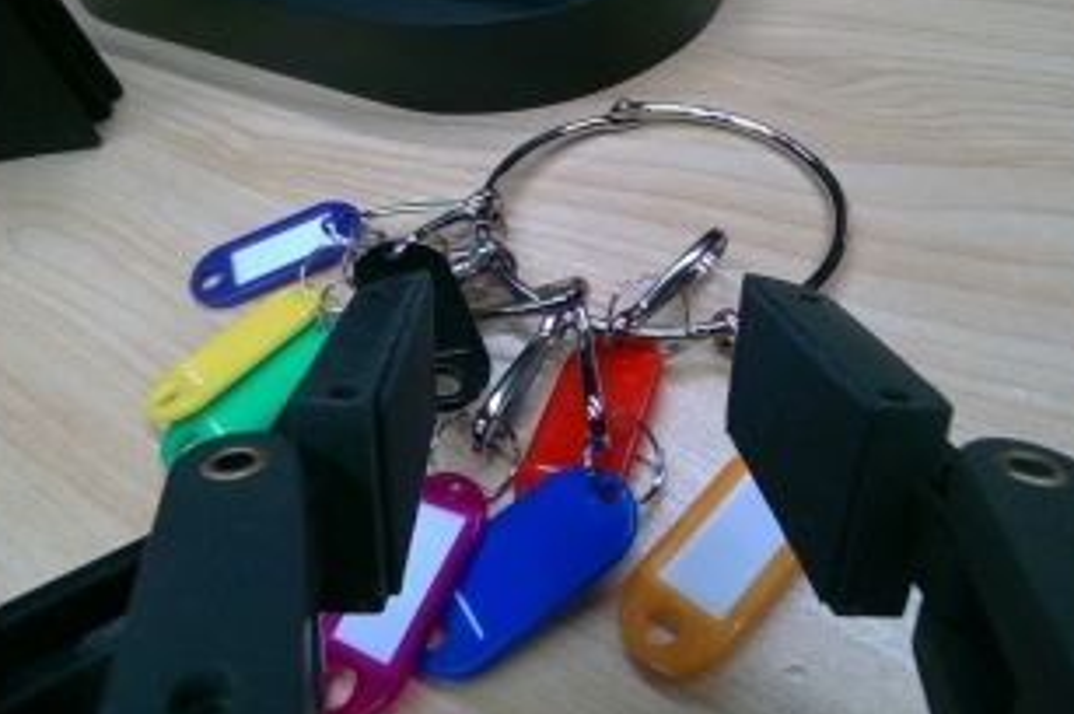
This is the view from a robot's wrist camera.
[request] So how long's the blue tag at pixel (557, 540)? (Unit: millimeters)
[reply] Roughly 40 millimeters at its longest.
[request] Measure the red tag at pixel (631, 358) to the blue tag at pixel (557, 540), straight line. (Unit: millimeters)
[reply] I'd say 42 millimeters.
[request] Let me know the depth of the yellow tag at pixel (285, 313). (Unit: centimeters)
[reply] Approximately 17.6 centimeters.
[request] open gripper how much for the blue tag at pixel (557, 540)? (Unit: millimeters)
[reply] Somewhere near 18 millimeters.
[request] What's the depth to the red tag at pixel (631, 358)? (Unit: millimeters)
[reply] Around 156 millimeters.
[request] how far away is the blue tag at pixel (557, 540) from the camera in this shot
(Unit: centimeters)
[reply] 13.1 centimeters or so.
